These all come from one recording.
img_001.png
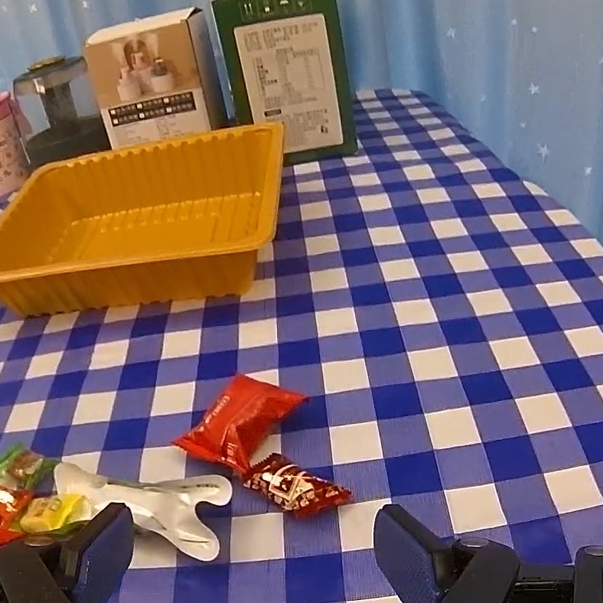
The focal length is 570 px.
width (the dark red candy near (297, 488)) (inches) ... 0.9
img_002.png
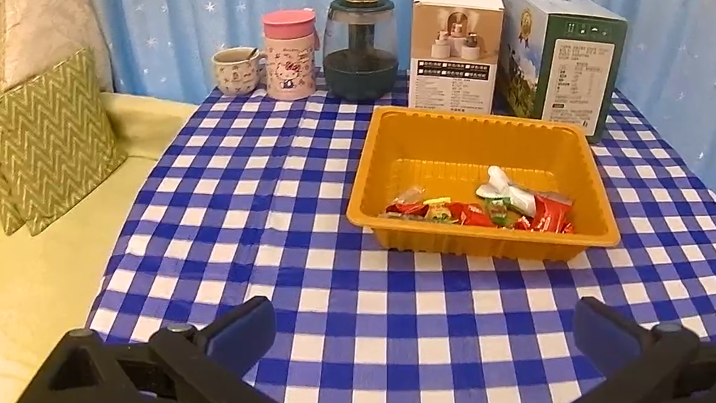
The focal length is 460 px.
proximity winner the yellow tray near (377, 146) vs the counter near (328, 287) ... counter
